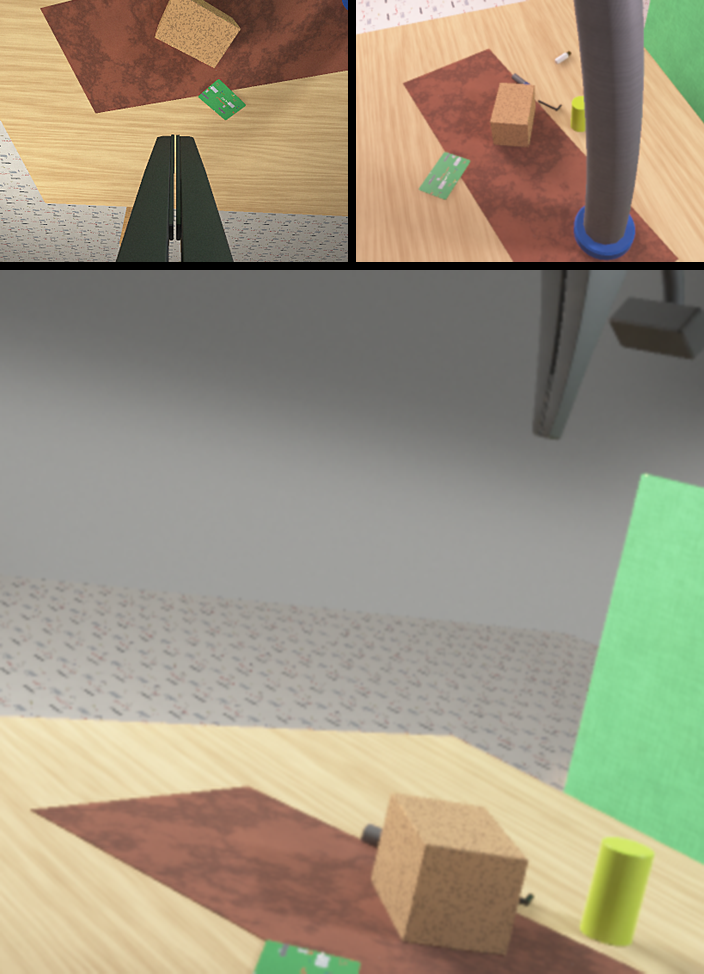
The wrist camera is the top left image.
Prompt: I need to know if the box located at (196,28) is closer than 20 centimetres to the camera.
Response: no

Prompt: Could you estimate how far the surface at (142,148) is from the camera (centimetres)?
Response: approximately 53.1 centimetres

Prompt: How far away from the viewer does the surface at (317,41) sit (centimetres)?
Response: approximately 35.8 centimetres

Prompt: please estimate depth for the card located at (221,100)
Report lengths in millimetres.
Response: approximately 436 millimetres

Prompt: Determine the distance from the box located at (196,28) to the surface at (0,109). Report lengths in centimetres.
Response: approximately 43.9 centimetres

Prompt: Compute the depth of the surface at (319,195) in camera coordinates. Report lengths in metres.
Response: approximately 0.639 metres

